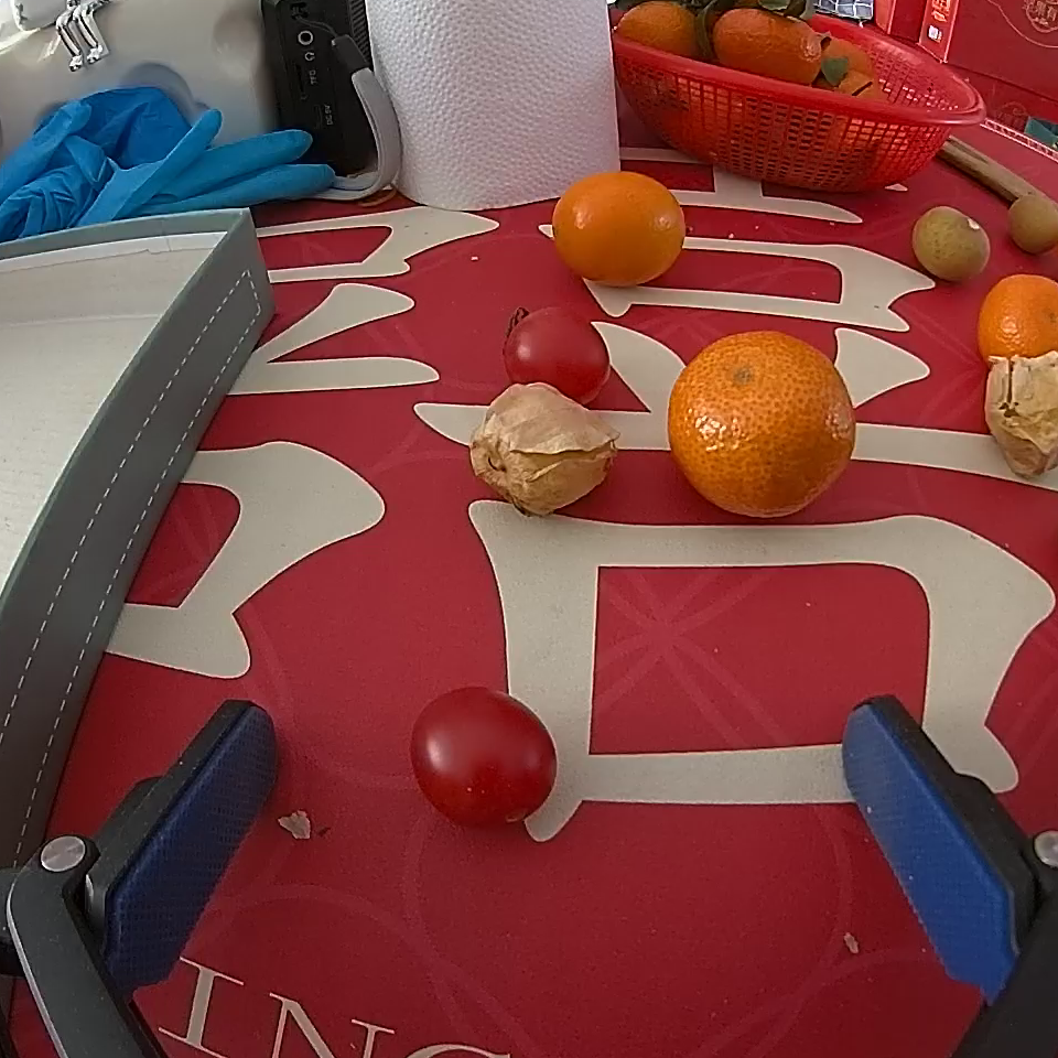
Operator: Applying a synthetic depth-of-field filter focused right near the lens, which would lose less detail, the paper towel roll at (492,29) or the cherry tomato at (478,751)?
Robot: The cherry tomato.
Operator: If a box is put right beside the small tan fruit at (950,243) on its right-hand side in the picture, is it horizontally closer to the paper towel roll at (492,29) than the small tan fruit at (950,243) is?
Robot: No.
Operator: To make 'the paper towel roll at (492,29) is ___ the camera than the cherry tomato at (478,751)' false, which would you put in the blank, farther from or closer to?
Robot: Closer to.
Operator: Suppose an object were set at the exact midpoint of the small tan fruit at (950,243) and the paper towel roll at (492,29). Would it show up right of the small tan fruit at (950,243) in the image?
Robot: No.
Operator: Viewing this photo on a small screen that starts at the top and scrolls down, which of the small tan fruit at (950,243) or the paper towel roll at (492,29) comes into view first?
Robot: The paper towel roll.
